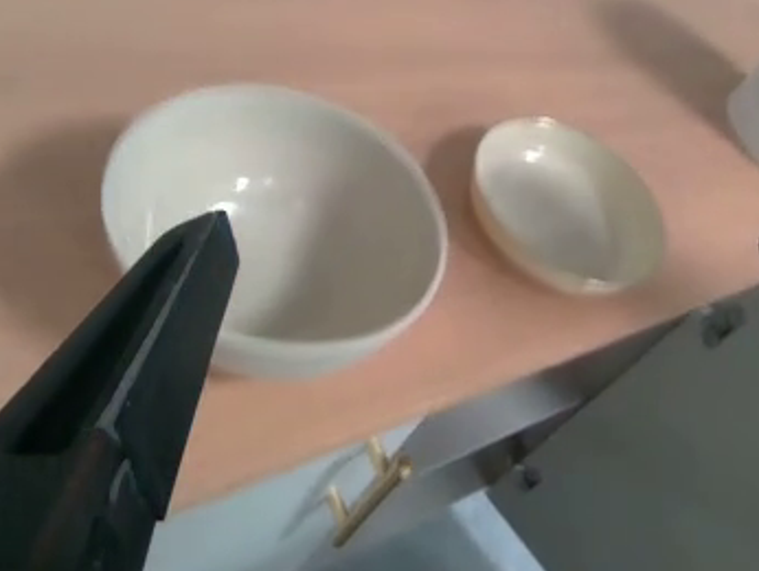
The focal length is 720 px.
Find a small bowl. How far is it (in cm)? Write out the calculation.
Pixel: (567, 211)
Opposite edges: (478, 146), (652, 273)
Size in pixels = √((652 − 478)² + (273 − 146)²) = 215 px
Real size ≈ 12.8 cm
Depth = focal length × real size ÷ size in pixels = 720 × 12.8 ÷ 215 = 42.9 cm
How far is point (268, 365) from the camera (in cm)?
26.6
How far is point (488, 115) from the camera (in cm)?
47.3
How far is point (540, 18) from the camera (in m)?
0.600
